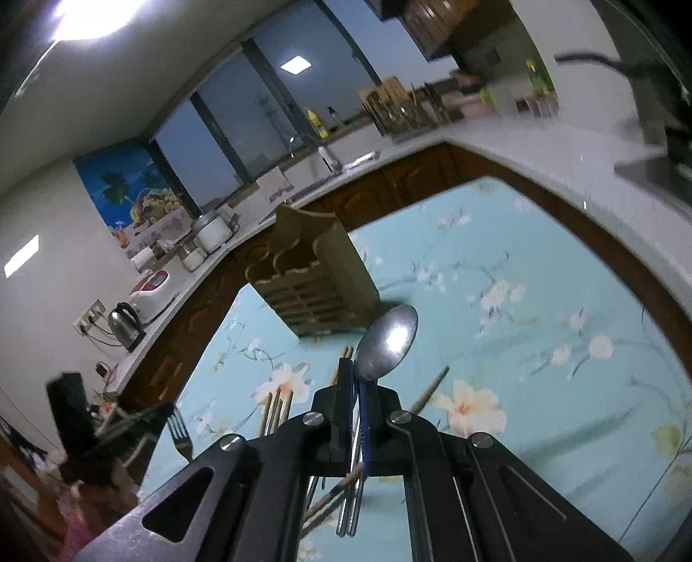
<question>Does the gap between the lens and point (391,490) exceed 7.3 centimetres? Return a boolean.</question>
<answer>True</answer>
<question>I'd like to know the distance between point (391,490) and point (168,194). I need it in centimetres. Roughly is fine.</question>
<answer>Around 270 centimetres</answer>
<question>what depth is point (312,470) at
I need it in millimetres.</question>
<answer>Around 67 millimetres</answer>
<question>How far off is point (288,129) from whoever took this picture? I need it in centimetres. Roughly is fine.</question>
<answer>Around 171 centimetres</answer>
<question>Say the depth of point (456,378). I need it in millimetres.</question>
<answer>Around 228 millimetres</answer>
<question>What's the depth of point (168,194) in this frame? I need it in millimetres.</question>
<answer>Around 1911 millimetres</answer>
